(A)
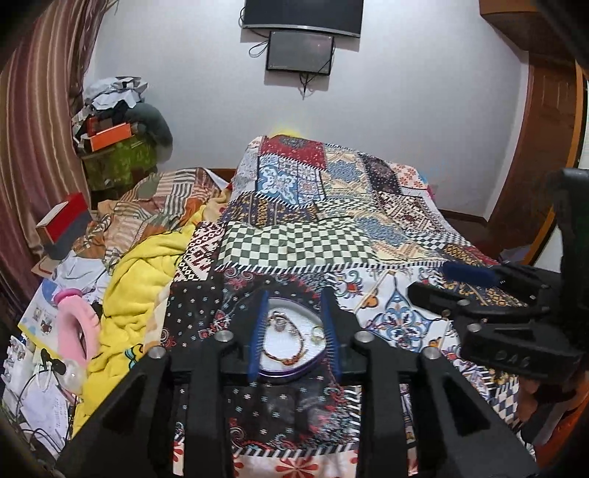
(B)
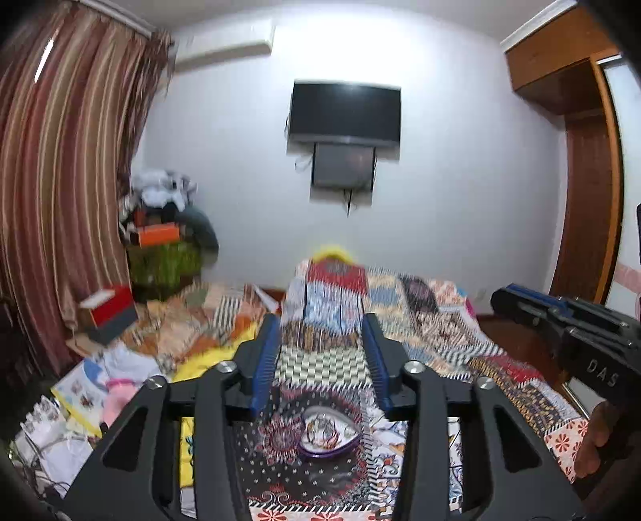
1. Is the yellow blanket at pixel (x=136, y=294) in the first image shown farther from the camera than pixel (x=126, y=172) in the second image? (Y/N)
N
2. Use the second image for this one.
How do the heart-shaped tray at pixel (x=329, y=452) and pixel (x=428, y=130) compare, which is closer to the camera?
the heart-shaped tray at pixel (x=329, y=452)
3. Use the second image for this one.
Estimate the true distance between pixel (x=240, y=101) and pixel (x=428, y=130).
137.9 cm
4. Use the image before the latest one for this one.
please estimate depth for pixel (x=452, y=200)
173.2 cm
